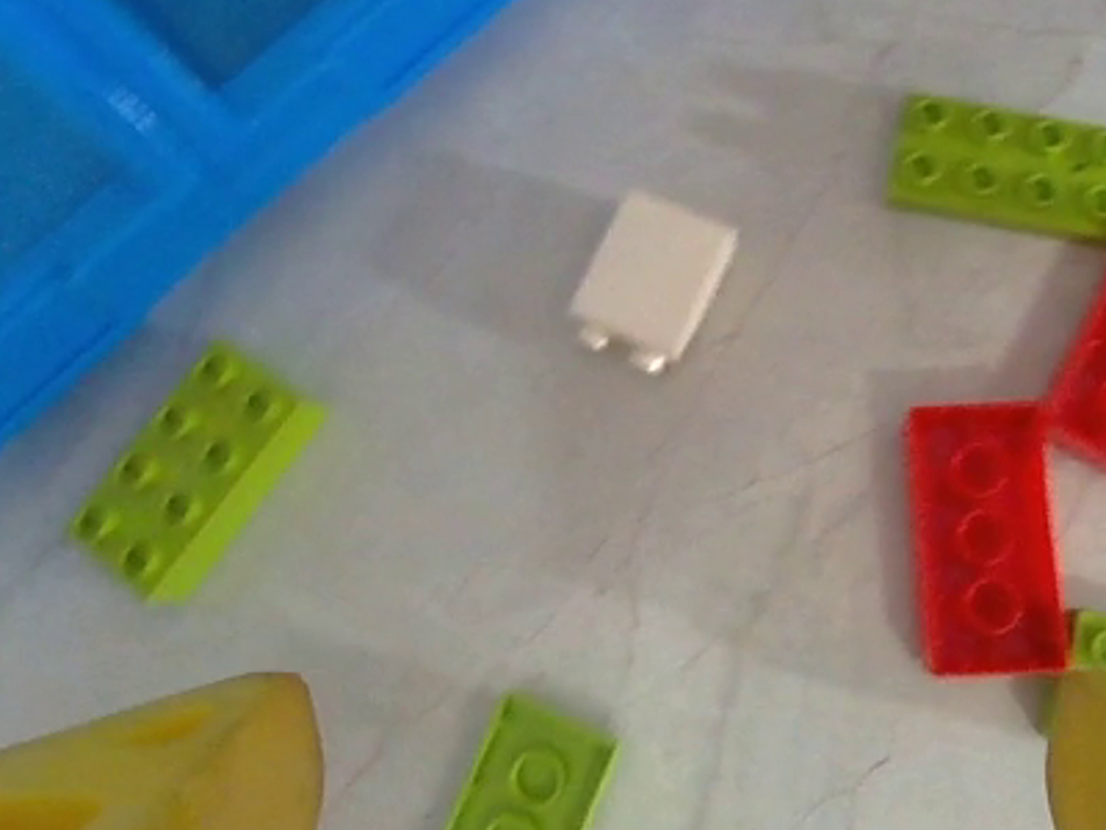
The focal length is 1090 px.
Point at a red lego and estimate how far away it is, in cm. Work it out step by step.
Location: (980, 496)
Opposite edges: (974, 408), (998, 673)
Span in the image = sqrt((998 - 974)**2 + (673 - 408)**2) = 266 px
Actual span ~ 6.2 cm
Distance = focal length * actual span / span in the image = 1090 * 6.2 / 266 = 25.4 cm
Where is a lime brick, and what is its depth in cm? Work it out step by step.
Location: (980, 164)
Opposite edges: (1003, 226), (1022, 114)
Span in the image = sqrt((1022 - 1003)**2 + (226 - 114)**2) = 114 px
Actual span ~ 3.2 cm
Distance = focal length * actual span / span in the image = 1090 * 3.2 / 114 = 30.6 cm
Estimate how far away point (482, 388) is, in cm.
29.9
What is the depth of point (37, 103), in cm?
32.6
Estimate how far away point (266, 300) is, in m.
0.310
